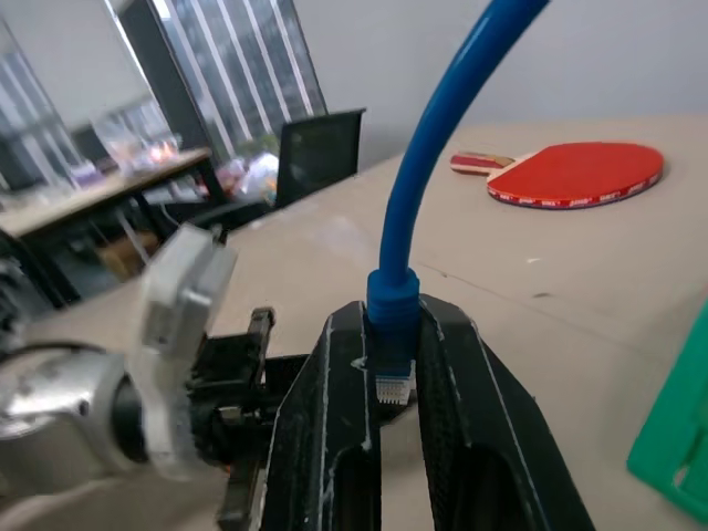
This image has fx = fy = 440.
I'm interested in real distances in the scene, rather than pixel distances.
**If I drew a straight line from the point at x=262, y=360 to the point at x=498, y=366, how long would it be?**
About 15.8cm.

**Say how far the point at x=207, y=387 is from the point at x=43, y=425.**
About 7.2cm.

**Please give distance of the point at x=465, y=160 from the point at x=361, y=365.**
About 54.3cm.

**Could you check which is nearer to the camera, the point at x=207, y=387 or the point at x=361, y=365?**
The point at x=361, y=365.

**How far away from the viewer does the point at x=465, y=160 sit?**
About 56.9cm.

**What's the depth to the point at x=498, y=366?**
About 7.0cm.

**In terms of distance to the camera, which is greater: the point at x=399, y=350 or the point at x=262, y=360?**
The point at x=262, y=360.

**depth of the point at x=43, y=425**
About 18.4cm.

